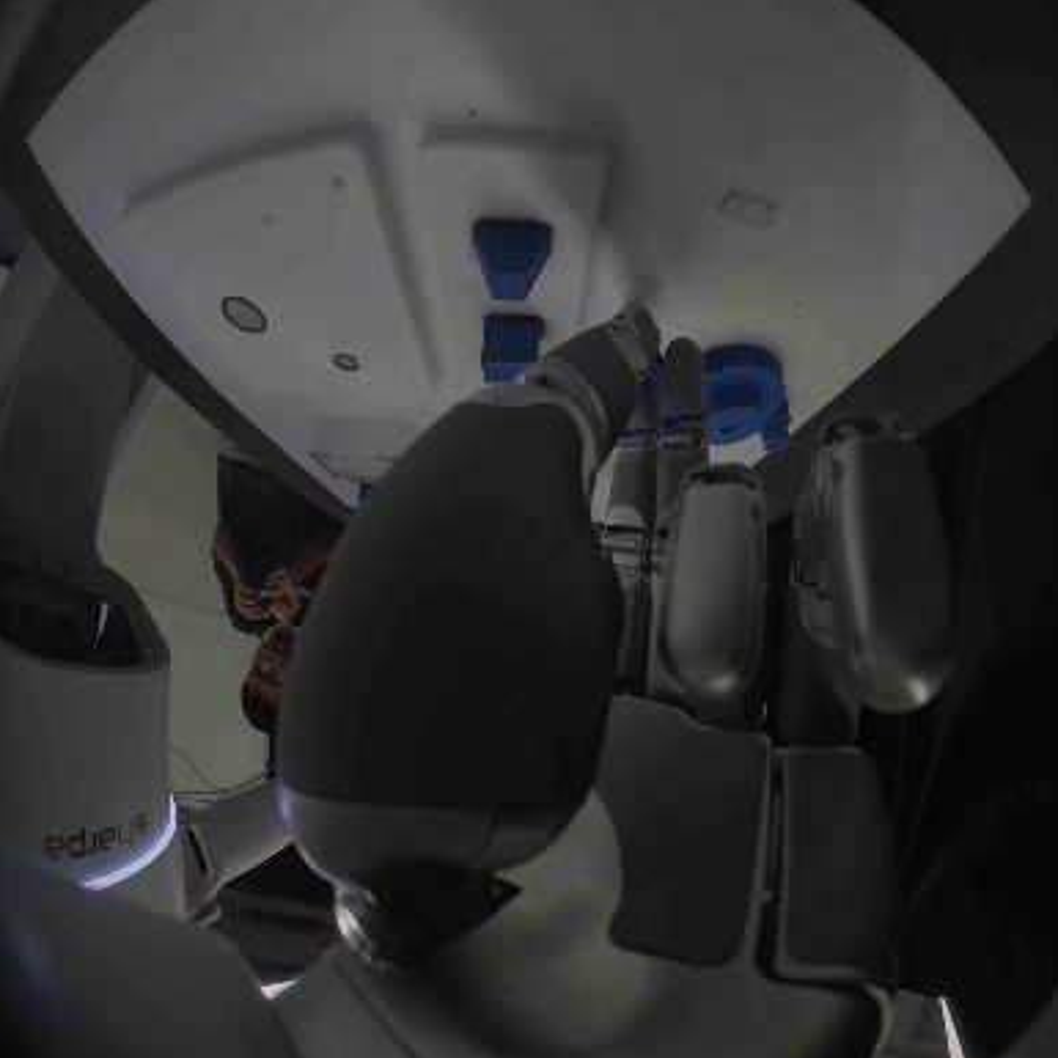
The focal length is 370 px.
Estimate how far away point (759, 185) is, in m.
0.094
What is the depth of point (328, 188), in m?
0.083
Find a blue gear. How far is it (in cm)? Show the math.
Pixel: (746, 383)
Edges: (742, 344), (749, 434)
Apparent size = √((749 − 742)² + (434 − 344)²) = 90 px
Physical size ≈ 4.0 cm
Depth = focal length × physical size / apparent size = 370 × 4.0 / 90 = 16.4 cm
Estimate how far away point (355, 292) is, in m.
0.119
